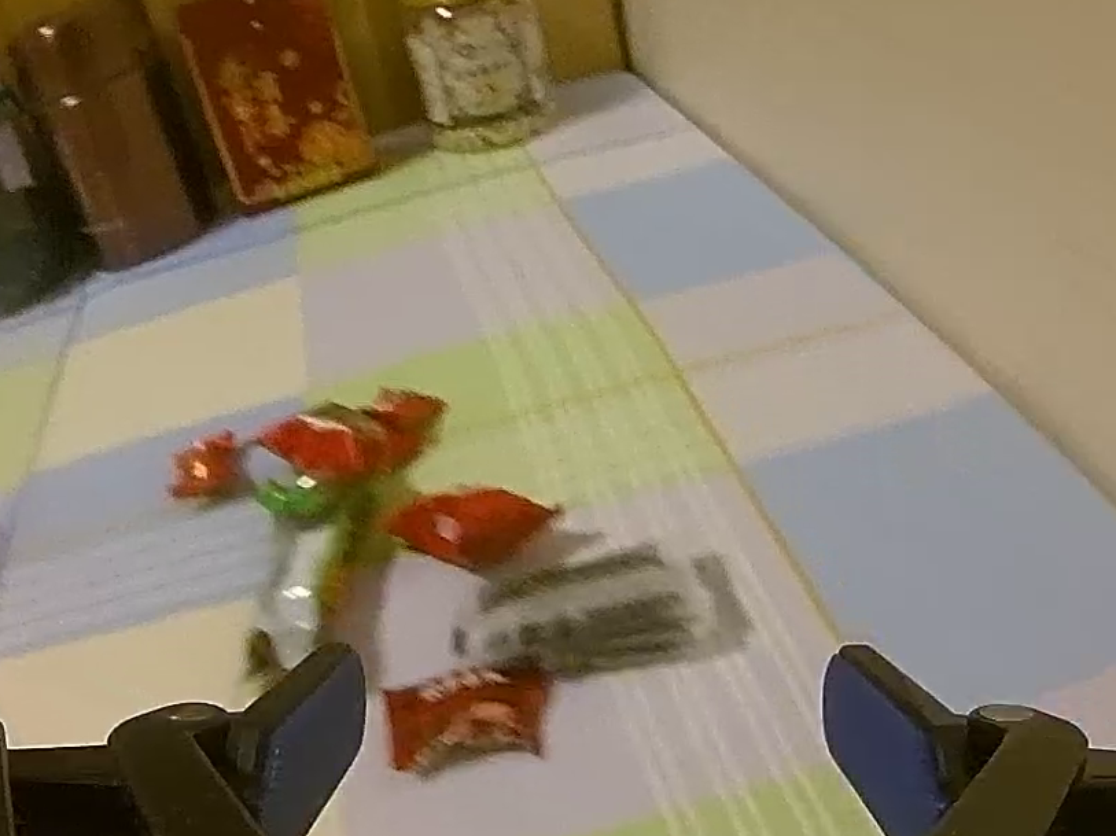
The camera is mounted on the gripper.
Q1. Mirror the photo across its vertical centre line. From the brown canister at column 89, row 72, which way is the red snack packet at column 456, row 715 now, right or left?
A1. Left.

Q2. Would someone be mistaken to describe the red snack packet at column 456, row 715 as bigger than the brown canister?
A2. Yes.

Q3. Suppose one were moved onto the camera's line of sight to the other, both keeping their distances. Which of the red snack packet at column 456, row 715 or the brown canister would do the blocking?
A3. The red snack packet.

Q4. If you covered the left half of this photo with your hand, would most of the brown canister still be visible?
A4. No.

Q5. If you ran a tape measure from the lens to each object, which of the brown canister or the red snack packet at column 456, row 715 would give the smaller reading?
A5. The red snack packet.

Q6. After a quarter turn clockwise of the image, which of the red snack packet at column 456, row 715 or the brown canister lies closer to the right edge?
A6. The brown canister.

